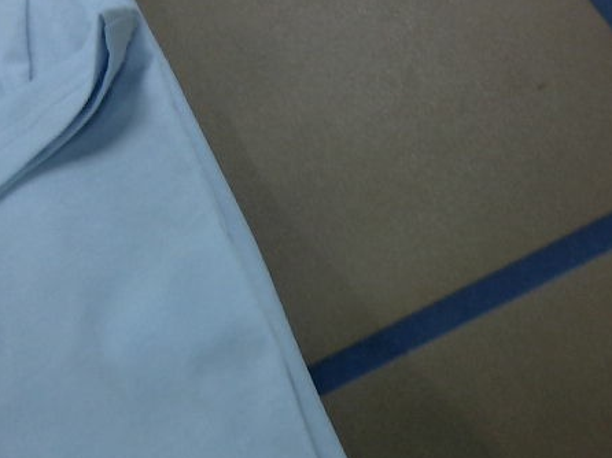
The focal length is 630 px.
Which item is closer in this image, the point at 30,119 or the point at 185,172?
the point at 185,172

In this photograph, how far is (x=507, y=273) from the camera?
194 millimetres

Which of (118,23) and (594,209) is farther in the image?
(118,23)

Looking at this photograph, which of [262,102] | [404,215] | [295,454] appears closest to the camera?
[295,454]

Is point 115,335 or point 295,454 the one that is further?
point 115,335

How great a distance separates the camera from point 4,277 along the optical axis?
0.23 m

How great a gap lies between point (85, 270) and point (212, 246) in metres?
0.05

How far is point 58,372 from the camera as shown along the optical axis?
0.688 feet

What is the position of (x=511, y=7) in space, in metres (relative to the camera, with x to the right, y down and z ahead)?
(0.070, -0.076, 0.219)

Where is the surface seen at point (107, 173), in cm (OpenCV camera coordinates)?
(-7.2, -2.0, 23.1)

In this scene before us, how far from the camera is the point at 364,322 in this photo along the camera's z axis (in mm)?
199

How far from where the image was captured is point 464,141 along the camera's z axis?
209 millimetres

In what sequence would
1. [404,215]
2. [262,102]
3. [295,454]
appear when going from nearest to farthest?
[295,454], [404,215], [262,102]

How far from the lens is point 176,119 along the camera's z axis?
22.9 cm

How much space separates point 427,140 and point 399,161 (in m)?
0.01

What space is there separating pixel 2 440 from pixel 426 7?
207 mm

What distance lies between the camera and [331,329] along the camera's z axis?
0.657ft

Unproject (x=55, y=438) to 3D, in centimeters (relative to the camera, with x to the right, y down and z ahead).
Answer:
(-8.1, 6.8, 20.3)

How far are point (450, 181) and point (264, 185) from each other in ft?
0.21

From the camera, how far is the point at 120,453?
0.20m

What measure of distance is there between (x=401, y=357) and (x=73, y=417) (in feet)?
0.35

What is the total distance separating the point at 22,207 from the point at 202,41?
9.2 cm

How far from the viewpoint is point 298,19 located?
236 mm
